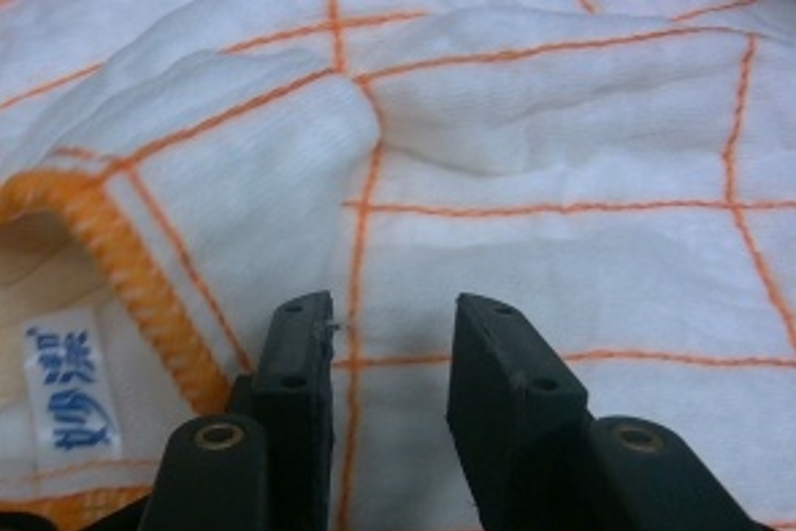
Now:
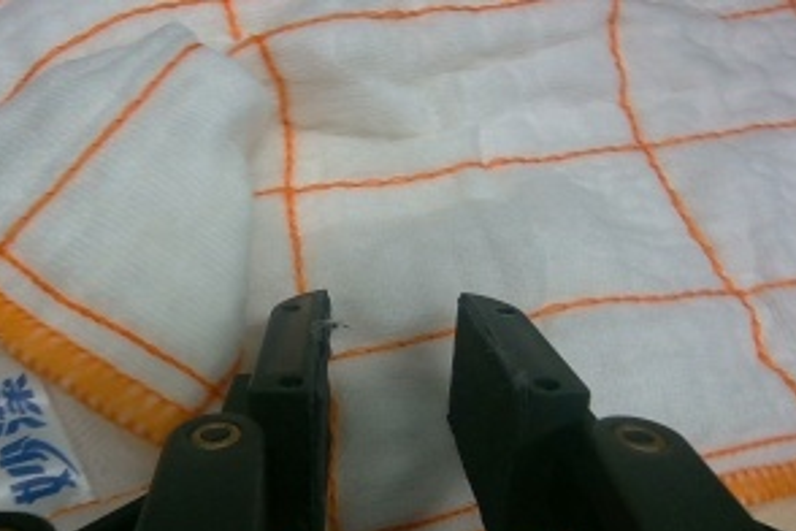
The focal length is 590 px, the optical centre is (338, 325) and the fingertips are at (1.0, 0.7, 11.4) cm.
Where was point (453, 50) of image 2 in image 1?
[563, 92]
